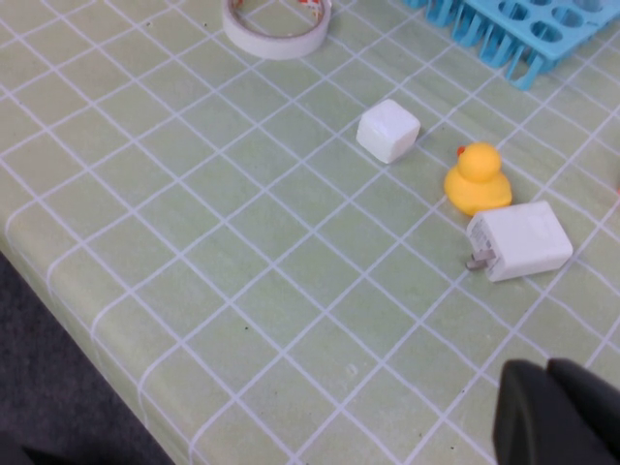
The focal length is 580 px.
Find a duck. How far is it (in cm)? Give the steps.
Position in the image: (477, 178)
Opposite edges: (463, 146), (485, 210)
Size in the image = sqrt((485 - 463)^2 + (210 - 146)^2) = 68 px
True size: about 5.0 cm
Distance from the camera = focal length * true size / size in the image = 580 * 5.0 / 68 = 42.6 cm
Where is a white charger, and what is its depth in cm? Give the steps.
Position in the image: (518, 243)
Opposite edges: (510, 206), (523, 275)
Size in the image = sqrt((523 - 510)^2 + (275 - 206)^2) = 70 px
True size: about 4.9 cm
Distance from the camera = focal length * true size / size in the image = 580 * 4.9 / 70 = 40.6 cm
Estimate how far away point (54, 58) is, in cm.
48.6
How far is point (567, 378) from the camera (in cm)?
10.2
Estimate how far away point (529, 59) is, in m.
0.519
